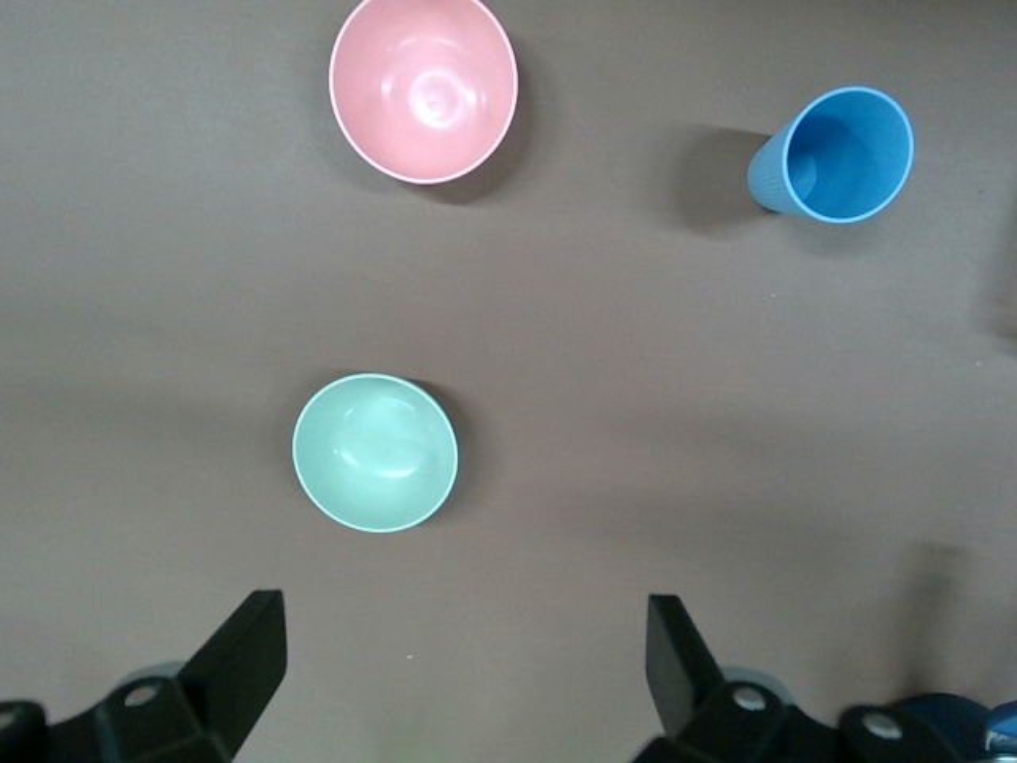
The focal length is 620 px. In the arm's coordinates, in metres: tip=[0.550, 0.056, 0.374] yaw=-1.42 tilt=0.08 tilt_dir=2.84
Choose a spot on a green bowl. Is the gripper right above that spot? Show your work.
Green bowl: pixel (375, 452)
Spot straight below the gripper: (511, 370)
Error right in the picture ≈ -0.121 m
Error up in the picture ≈ -0.074 m
Picture right, in the arm's axes = (cos(yaw), sin(yaw)) = (cos(-1.42), sin(-1.42)) = (0.150, -0.989)
Picture up, in the arm's axes = (-sin(yaw), cos(yaw)) = (0.989, 0.150)
Move = error right · picture right + error up · picture up = -0.121 · (0.150, -0.989) + (-0.074) · (0.989, 0.150) = (-0.091, 0.109) m
Goal = tip + move = (0.550, 0.056) + (-0.091, 0.109) = (0.459, 0.165) m
Length of the move = √((-0.091)² + 0.109²) = 0.142 m
Lined up (within 0.02 m)? 0.142 ≥ 0.02, so no
